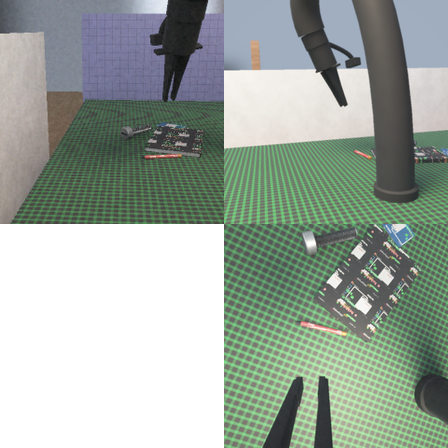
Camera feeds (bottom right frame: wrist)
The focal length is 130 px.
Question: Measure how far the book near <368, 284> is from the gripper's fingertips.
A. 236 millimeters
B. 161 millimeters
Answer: A. 236 millimeters

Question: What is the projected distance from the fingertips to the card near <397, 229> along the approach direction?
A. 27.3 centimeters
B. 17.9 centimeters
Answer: A. 27.3 centimeters

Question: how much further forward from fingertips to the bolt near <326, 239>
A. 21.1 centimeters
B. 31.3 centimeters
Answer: A. 21.1 centimeters

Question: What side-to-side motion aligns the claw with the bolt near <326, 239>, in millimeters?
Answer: right by 12 millimeters

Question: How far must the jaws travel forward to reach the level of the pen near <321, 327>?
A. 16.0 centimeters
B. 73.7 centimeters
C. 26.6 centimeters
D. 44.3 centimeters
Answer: A. 16.0 centimeters

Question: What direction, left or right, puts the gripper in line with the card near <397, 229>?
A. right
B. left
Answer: A. right

